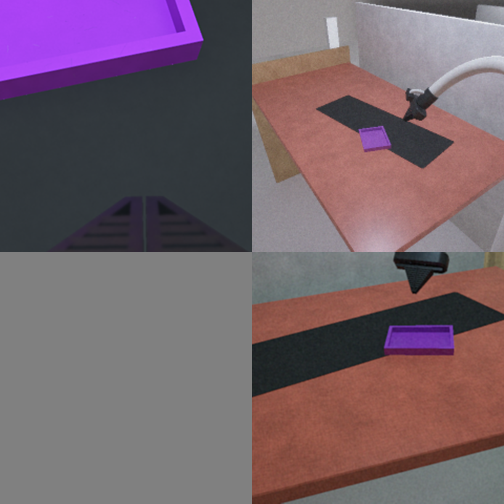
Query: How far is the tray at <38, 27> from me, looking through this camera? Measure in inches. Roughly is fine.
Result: 8
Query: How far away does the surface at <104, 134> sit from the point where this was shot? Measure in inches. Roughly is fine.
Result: 7
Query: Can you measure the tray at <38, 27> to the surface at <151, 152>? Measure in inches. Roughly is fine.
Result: 3
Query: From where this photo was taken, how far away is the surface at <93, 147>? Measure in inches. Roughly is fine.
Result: 7
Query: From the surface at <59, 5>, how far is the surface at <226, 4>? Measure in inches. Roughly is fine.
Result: 3
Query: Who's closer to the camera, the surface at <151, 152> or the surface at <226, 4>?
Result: surface at <151, 152>
